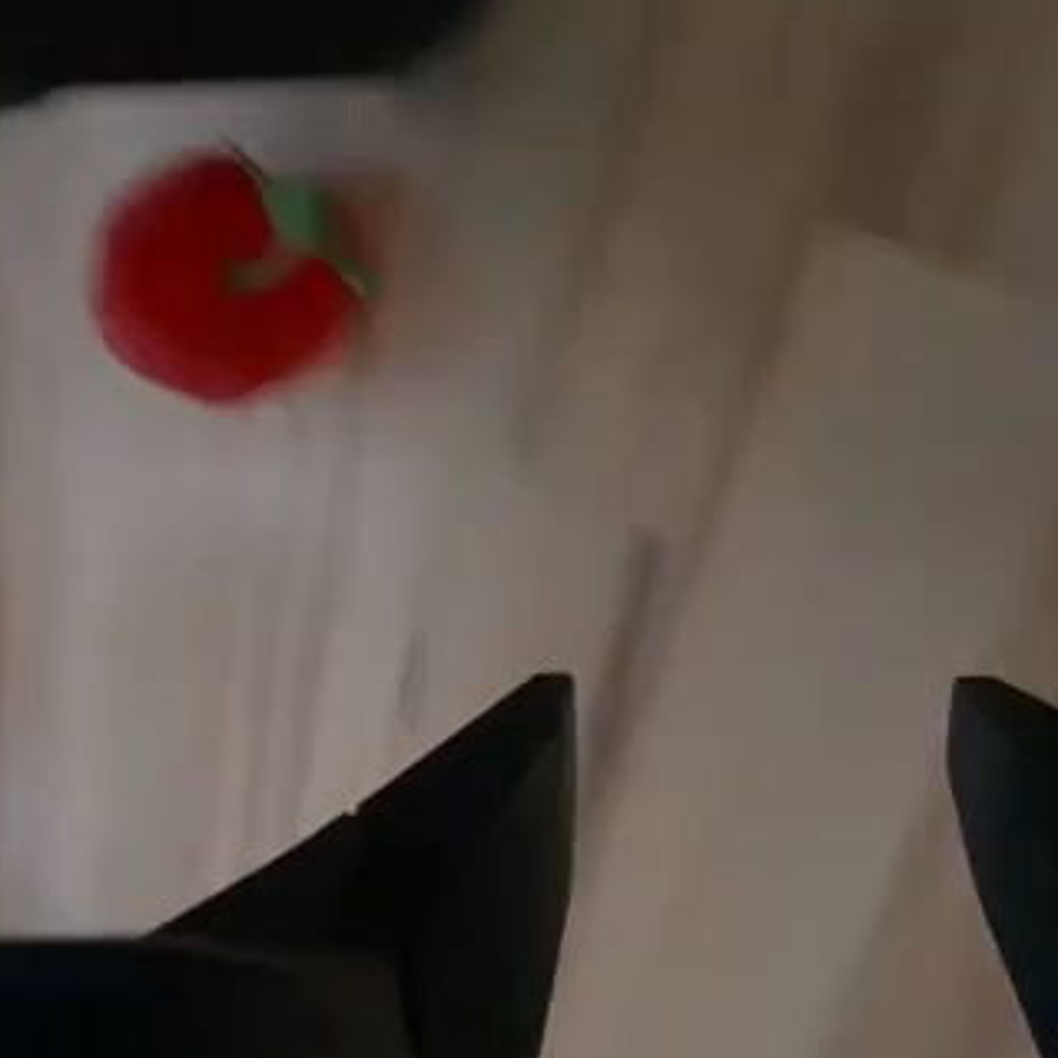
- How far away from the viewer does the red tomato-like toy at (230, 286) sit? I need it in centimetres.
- 16.5 cm
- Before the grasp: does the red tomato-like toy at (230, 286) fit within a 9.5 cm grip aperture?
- yes
